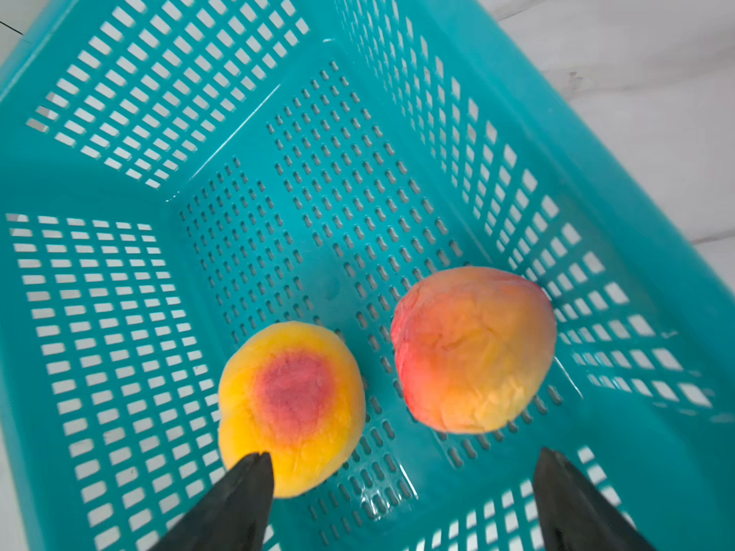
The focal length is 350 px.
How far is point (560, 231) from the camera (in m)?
0.114
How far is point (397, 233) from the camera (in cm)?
22.0
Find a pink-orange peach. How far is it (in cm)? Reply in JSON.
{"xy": [472, 348], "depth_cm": 12.9}
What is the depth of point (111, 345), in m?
0.209
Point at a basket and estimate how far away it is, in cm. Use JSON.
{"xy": [77, 297], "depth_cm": 21.1}
